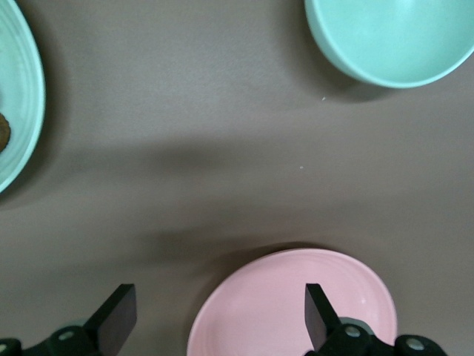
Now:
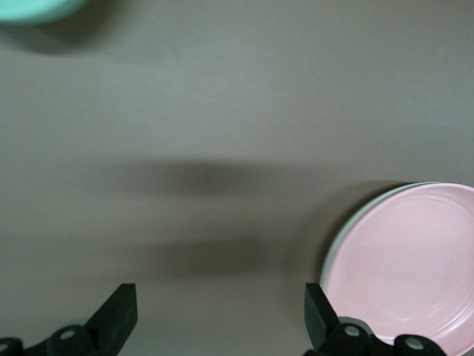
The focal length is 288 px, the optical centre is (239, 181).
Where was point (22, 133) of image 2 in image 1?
[351, 168]
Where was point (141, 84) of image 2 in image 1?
[443, 106]
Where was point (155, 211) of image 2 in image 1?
[451, 213]
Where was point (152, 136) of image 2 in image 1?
[451, 149]
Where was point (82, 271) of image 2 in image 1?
[394, 278]
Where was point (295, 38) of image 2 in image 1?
out of view
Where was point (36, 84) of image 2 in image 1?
[363, 124]
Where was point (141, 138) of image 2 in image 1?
[442, 153]
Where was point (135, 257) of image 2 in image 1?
[434, 257]
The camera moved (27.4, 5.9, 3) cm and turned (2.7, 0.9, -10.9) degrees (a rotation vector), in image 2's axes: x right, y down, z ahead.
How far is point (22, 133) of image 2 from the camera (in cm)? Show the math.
Match in image 1: (351, 168)
Lens distortion: small
Without the rotation = (351, 168) rotated by (-2.7, -0.9, 10.9) degrees = (345, 202)
Shift in x = 345 − 22 = 323 px
Pixels from centre = 345 − 239 = 106 px
Depth = (focal length × move right − pixels from centre × move ahead) ÷ shift = (288 × 27.4 − 106 × 3) ÷ 323 = (7891.2 − 318) ÷ 323 = 7573.2 ÷ 323 = 23.4 cm
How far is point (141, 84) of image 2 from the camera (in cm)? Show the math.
Match in image 1: (443, 106)
Lens distortion: small
Without the rotation = (443, 106) rotated by (-2.7, -0.9, 10.9) degrees = (444, 160)
Shift in x = 444 − 141 = 303 px
Pixels from centre = 444 − 239 = 205 px
Depth = (focal length × move right − pixels from centre × move ahead) ÷ shift = (288 × 27.4 − 205 × 3) ÷ 303 = (7891.2 − 615) ÷ 303 = 7276.2 ÷ 303 = 24.0 cm
